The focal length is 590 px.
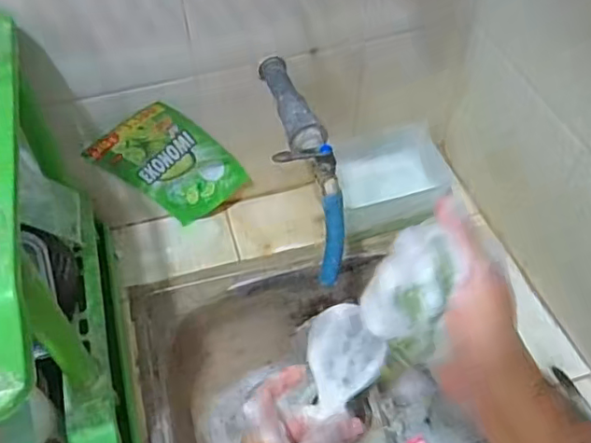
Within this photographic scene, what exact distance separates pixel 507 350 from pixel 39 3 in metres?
0.502

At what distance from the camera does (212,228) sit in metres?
0.811

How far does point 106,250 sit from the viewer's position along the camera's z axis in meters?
0.743

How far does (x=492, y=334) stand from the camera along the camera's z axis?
38.1cm

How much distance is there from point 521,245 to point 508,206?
5.2 centimetres

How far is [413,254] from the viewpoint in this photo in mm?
409

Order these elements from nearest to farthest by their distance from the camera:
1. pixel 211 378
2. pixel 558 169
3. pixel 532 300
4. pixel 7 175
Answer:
pixel 7 175 < pixel 558 169 < pixel 532 300 < pixel 211 378

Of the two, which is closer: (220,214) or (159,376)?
(159,376)

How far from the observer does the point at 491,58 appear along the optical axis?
2.329 feet

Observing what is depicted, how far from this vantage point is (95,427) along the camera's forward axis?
536 mm

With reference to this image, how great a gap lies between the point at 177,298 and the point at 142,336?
0.063 meters

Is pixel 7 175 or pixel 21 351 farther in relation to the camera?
pixel 7 175

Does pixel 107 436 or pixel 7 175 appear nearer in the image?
pixel 7 175

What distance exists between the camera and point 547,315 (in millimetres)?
698

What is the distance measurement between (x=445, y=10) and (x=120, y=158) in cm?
44.7

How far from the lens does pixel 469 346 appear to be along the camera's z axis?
0.389m

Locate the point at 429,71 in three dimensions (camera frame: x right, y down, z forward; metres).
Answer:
(0.179, -0.200, 0.784)

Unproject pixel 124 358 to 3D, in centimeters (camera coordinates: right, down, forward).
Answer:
(-18.7, 15.0, 65.1)

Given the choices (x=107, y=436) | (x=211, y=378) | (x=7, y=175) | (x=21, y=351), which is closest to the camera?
(x=21, y=351)

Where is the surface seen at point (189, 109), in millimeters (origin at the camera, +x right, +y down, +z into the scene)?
(-123, -131, 690)

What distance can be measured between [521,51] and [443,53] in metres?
0.136

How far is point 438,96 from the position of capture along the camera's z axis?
0.796 m

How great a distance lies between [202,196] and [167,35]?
23.6cm
